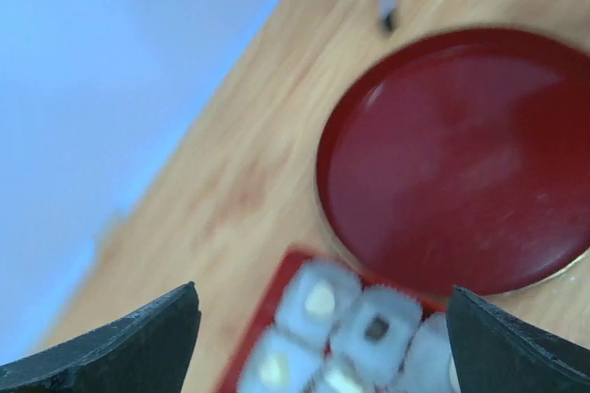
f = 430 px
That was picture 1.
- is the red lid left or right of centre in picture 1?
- Right.
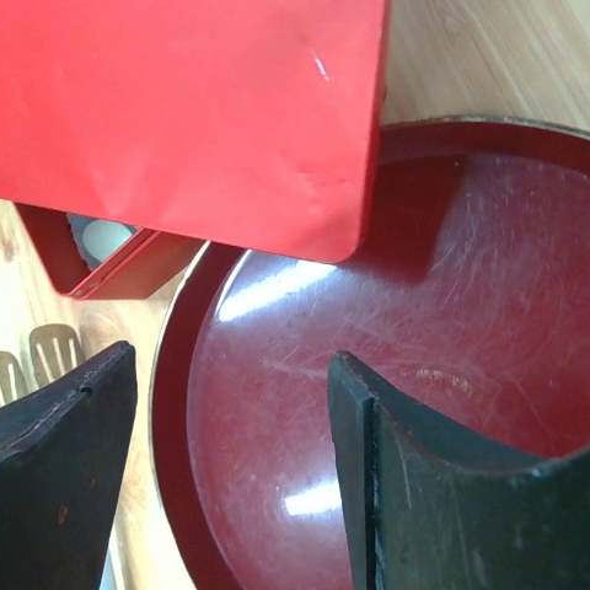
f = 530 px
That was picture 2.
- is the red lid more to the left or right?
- Left.
